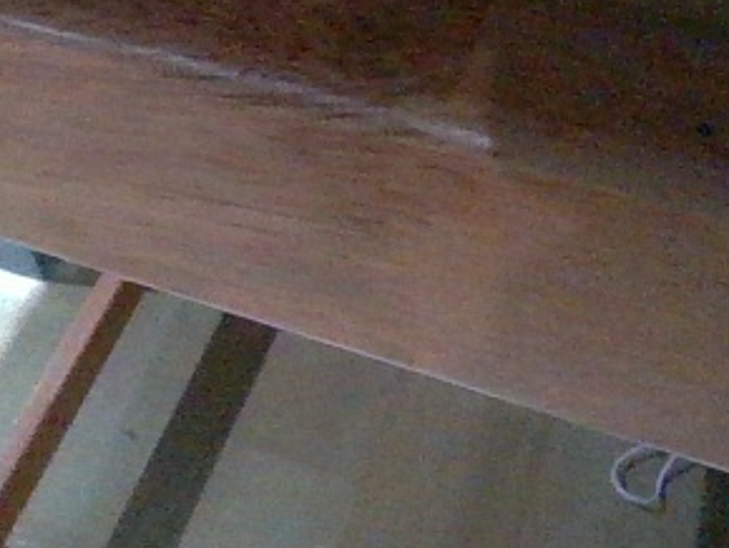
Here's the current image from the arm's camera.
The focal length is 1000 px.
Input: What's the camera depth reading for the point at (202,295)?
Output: 12.9 centimetres.
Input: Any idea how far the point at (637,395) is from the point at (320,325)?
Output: 3.8 centimetres.
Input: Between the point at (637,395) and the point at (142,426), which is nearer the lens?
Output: The point at (637,395).
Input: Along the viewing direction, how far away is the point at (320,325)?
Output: 12.5 centimetres.
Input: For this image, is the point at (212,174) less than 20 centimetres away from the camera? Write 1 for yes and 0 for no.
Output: 1
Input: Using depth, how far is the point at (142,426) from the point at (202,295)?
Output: 72.0 centimetres.
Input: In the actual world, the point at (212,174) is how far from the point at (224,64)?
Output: 1.6 centimetres.
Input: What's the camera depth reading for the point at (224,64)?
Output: 9.4 centimetres.
